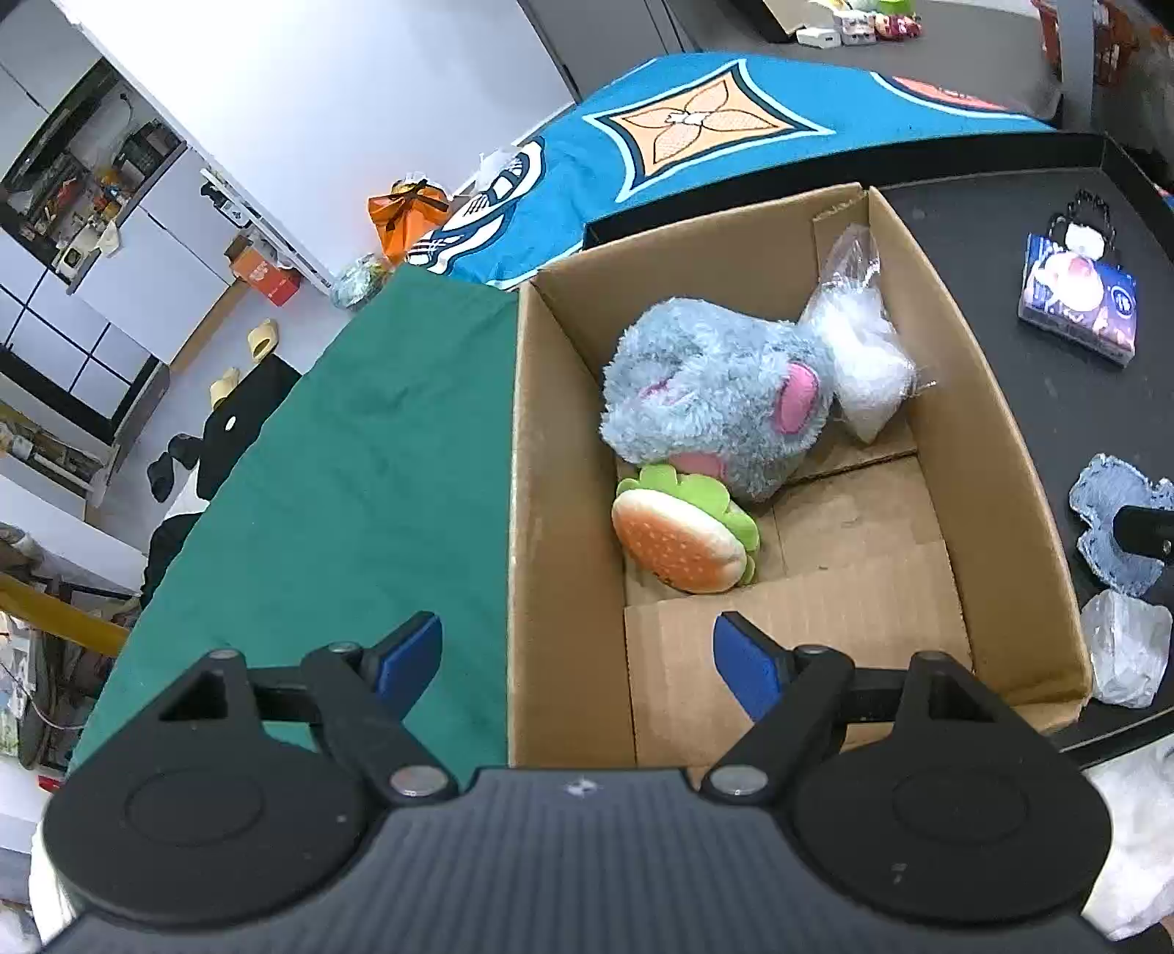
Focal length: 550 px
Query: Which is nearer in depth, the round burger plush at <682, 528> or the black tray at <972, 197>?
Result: round burger plush
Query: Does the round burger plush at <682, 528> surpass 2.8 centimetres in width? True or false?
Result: True
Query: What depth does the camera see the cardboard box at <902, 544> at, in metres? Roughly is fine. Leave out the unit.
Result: 0.20
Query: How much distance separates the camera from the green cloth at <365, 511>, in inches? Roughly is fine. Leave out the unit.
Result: 15
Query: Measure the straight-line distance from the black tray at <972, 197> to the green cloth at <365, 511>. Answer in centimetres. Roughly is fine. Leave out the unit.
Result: 48
